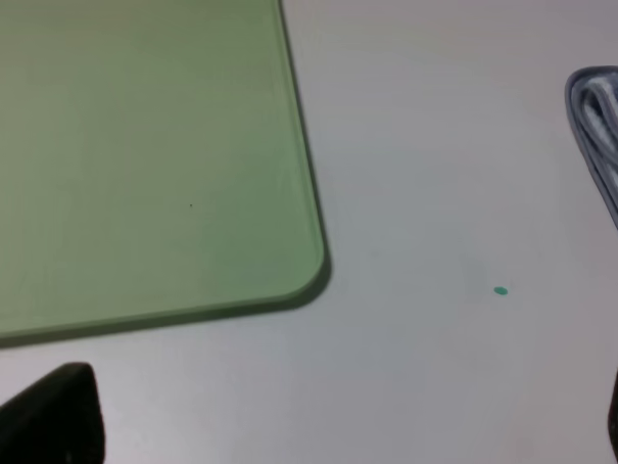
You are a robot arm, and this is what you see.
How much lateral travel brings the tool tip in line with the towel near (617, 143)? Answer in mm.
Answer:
Right: 196 mm
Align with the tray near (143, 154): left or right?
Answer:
Left
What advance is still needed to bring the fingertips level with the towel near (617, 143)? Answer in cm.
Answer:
32.4 cm
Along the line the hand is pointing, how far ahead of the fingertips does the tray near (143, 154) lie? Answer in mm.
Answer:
338 mm
